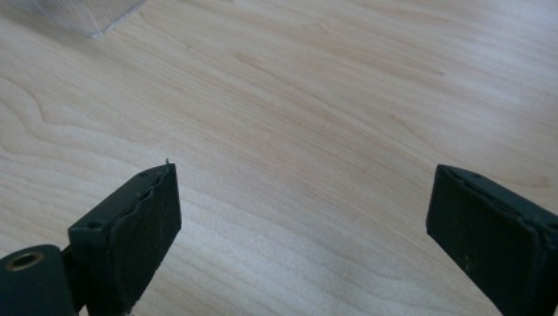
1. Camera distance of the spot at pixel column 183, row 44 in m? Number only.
0.214
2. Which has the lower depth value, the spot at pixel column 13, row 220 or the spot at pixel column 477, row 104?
spot at pixel column 13, row 220
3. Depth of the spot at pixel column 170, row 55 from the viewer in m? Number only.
0.207
